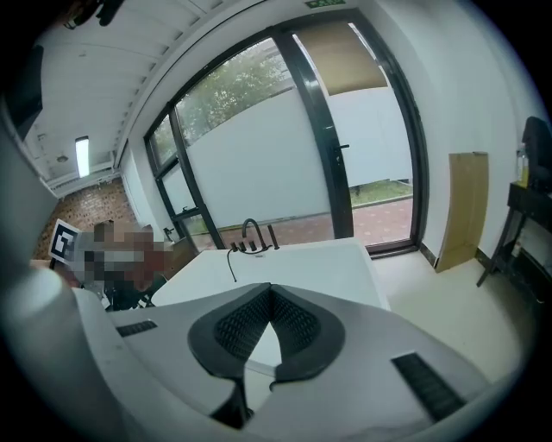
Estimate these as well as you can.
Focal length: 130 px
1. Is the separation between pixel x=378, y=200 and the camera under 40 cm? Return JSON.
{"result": false}
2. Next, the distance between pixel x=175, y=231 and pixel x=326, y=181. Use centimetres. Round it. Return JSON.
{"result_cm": 250}
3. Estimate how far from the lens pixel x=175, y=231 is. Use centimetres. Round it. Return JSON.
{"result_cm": 203}
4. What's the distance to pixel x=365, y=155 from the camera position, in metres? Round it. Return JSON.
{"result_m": 0.87}
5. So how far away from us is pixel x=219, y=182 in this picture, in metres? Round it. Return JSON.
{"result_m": 1.42}
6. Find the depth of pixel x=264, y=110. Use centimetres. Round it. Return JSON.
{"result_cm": 97}
